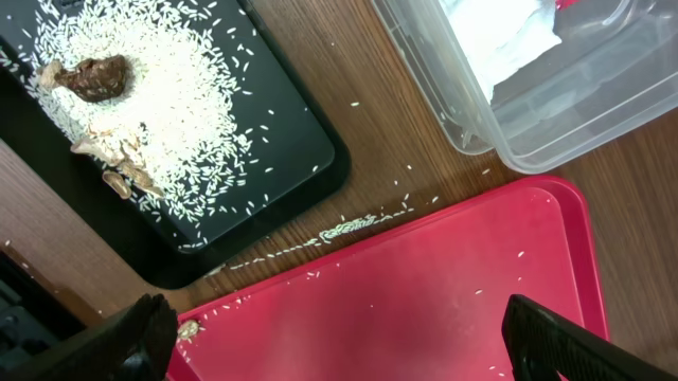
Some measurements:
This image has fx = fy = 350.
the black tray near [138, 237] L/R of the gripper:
Left
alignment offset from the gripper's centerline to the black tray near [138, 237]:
Left: 6 inches, down: 3 inches
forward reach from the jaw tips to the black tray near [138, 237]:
6 inches
